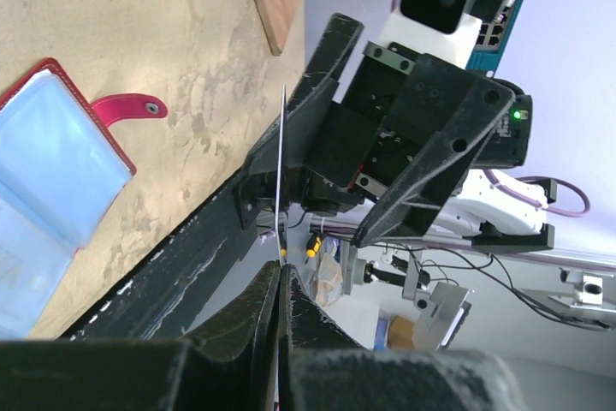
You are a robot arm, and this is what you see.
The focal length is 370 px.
Q1. Please report the distance between the fingertips and the pale card marked VIP seen at (5, 274).
Options: 0.05m | 0.09m | 0.17m | 0.03m
A1. 0.17m

